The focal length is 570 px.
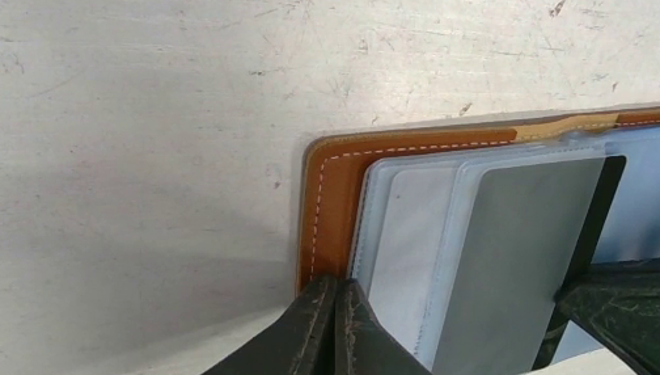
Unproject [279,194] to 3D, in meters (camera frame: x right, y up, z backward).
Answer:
(-0.012, -0.002, -0.133)

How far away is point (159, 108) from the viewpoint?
0.11 meters

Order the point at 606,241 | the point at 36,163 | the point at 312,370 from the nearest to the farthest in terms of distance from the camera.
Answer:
the point at 312,370, the point at 36,163, the point at 606,241

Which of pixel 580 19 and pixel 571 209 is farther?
pixel 571 209

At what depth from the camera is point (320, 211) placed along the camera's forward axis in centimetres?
13.6

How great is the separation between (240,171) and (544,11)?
0.09 meters

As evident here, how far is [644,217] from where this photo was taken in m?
0.19

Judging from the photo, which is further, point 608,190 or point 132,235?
point 608,190

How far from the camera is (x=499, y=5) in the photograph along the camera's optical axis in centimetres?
13.5

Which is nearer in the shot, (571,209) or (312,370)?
(312,370)

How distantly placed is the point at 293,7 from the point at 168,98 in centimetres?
3.0

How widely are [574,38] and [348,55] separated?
0.07m

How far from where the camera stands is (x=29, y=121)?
103mm

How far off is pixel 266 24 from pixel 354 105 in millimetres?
28

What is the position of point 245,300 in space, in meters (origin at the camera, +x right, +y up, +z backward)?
(-0.021, -0.029, -0.143)

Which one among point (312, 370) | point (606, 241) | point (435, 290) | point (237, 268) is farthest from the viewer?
point (606, 241)

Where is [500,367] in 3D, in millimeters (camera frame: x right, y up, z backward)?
(59, -62, -190)

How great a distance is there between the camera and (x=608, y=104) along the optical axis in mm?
168

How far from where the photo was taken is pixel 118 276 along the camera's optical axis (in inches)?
4.92

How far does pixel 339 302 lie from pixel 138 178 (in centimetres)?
4.9

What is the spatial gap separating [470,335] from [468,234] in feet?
0.13

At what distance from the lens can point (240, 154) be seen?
0.12m

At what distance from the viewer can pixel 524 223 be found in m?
0.16
